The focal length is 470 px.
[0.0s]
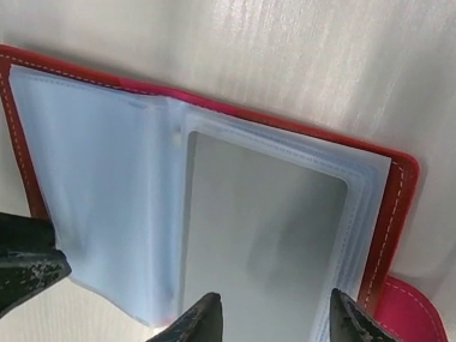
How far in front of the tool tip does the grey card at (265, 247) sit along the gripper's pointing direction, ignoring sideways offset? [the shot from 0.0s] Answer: Roughly 1.9 cm.
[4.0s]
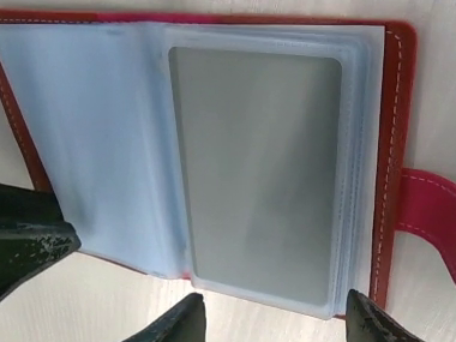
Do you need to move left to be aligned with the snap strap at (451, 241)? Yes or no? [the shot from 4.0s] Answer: No.
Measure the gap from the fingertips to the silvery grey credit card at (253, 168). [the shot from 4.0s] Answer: Roughly 4.4 cm.
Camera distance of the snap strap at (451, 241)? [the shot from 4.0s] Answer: Roughly 13.5 cm.
